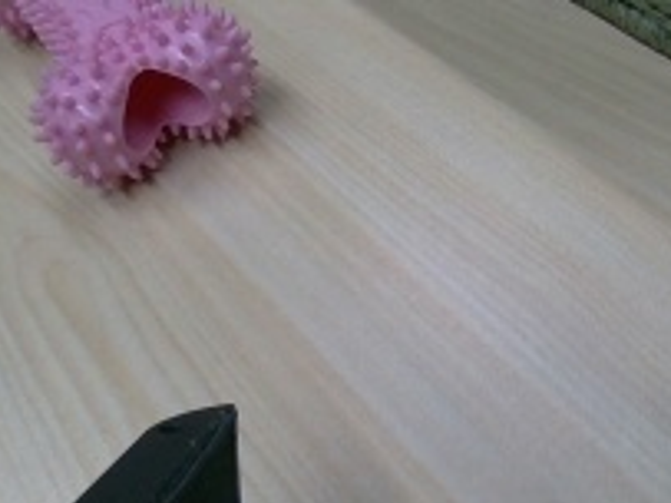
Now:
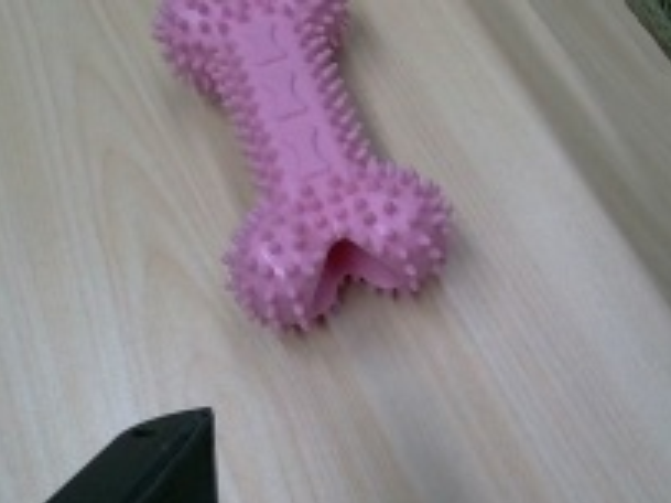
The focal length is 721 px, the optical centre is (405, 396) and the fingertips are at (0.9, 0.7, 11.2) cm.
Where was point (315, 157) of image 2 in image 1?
[107, 11]
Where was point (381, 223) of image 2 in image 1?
[176, 41]
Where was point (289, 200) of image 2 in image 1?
[86, 48]
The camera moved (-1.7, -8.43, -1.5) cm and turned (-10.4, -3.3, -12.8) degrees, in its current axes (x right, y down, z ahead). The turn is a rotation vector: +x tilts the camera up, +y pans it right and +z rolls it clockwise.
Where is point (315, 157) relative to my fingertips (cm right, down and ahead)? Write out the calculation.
Same point in image 1: (107, 11)
Lens distortion: small
Without the rotation = (107, 11) rotated by (10.4, 3.3, 12.8) degrees = (236, -228)
Shift in y = -228 - 157 = -385 px
Pixels from centre = -228 - 396 = -624 px
Depth = (focal length · move down - pixels from centre · move ahead) / shift = (721 · (-8.43) - (-624) · (-1.5)) / (-385) = (-6078.03 - 936) / (-385) = -7014.03 / (-385) = 18.2 cm
Right of the camera = (x - centre x) · depth / focal length = (315 - 405) · 18.2 / 721 = -2.3 cm
Down from the camera = (y - centre y) · depth / focal length = (157 - 396) · 18.2 / 721 = -6.0 cm
Offset = (right, down, depth) - fingertips = (-2.3, -6.0, 18.2) - (0.9, 0.7, 11.2) = (-3.2, -6.7, 7.0) cm
Between the fingers? no
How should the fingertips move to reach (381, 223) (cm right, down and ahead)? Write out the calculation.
Same point in image 1: (176, 41)
Lens distortion: small
Without the rotation = (176, 41) rotated by (10.4, 3.3, 12.8) degrees = (304, -176)
Shift in y = -176 - 223 = -399 px
Pixels from centre = -176 - 396 = -572 px
Depth = (focal length · move down - pixels from centre · move ahead) / shift = (721 · (-8.43) - (-572) · (-1.5)) / (-399) = (-6078.03 - 858) / (-399) = -6936.03 / (-399) = 17.4 cm
Right of the camera = (x - centre x) · depth / focal length = (381 - 405) · 17.4 / 721 = -0.6 cm
Down from the camera = (y - centre y) · depth / focal length = (223 - 396) · 17.4 / 721 = -4.2 cm
Offset = (right, down, depth) - fingertips = (-0.6, -4.2, 17.4) - (0.9, 0.7, 11.2) = (-1.5, -4.9, 6.2) cm
Between the fingers? no
